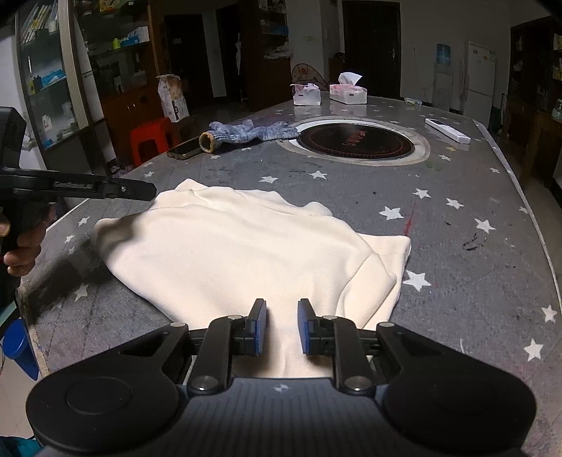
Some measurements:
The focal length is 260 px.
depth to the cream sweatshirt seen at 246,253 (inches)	7.5
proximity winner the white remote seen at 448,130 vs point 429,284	point 429,284
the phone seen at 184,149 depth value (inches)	18.4
